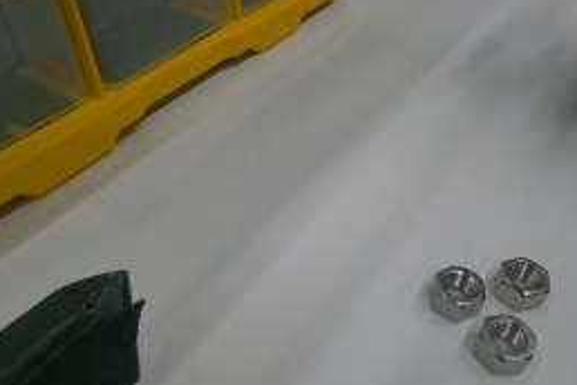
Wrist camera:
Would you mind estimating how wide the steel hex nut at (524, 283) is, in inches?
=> 0.9 in
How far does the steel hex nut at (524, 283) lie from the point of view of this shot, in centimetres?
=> 22.1 cm
